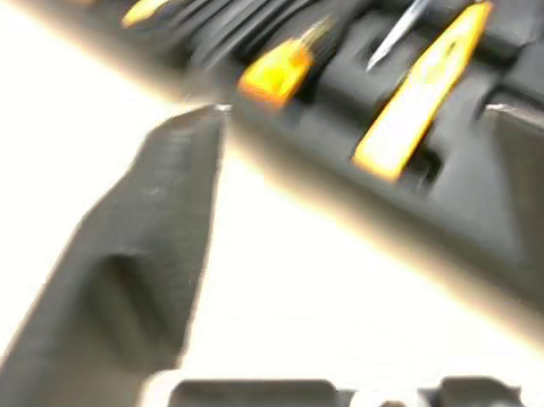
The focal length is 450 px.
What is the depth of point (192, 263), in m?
0.075
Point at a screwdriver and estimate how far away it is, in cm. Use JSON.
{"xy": [395, 134], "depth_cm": 17.3}
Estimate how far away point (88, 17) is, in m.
0.202
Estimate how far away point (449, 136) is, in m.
0.176
